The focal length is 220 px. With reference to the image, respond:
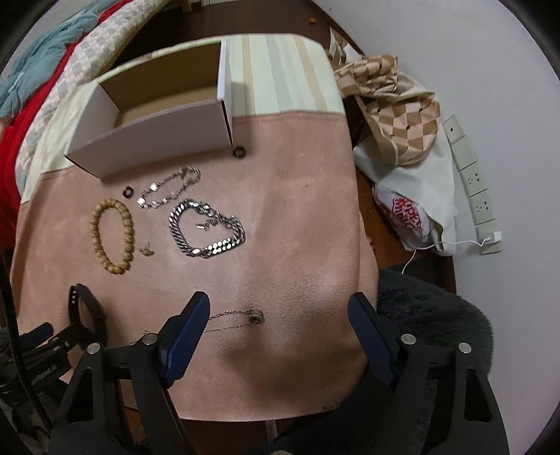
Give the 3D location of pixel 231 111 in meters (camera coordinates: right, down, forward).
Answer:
(-0.052, -0.138, 0.204)

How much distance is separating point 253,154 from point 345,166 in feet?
0.312

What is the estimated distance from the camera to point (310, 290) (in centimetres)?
18.4

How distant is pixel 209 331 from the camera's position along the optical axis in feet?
0.564

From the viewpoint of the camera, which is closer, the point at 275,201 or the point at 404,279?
the point at 275,201

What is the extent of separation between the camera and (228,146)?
20.3 cm

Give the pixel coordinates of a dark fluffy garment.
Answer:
(434,315)

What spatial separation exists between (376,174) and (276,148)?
1.691 ft

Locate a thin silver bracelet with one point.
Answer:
(168, 191)

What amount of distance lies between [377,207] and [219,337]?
649mm

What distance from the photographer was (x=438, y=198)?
0.465m

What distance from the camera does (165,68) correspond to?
17.3cm

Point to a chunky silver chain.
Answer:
(207, 228)

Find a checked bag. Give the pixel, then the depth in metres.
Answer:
(396,105), 0.500 metres

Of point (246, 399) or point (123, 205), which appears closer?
point (246, 399)

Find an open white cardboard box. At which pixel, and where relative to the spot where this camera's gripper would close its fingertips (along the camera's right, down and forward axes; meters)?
(158, 116), offset (-0.099, -0.135, 0.005)

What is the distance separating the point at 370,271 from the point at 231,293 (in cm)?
14.3

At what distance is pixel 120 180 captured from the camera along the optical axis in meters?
0.194

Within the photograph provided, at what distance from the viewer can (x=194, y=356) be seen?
16.6 centimetres

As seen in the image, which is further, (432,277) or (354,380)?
(432,277)

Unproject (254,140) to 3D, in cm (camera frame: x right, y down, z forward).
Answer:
(-2.5, -10.1, 20.8)

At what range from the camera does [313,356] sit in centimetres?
17.1
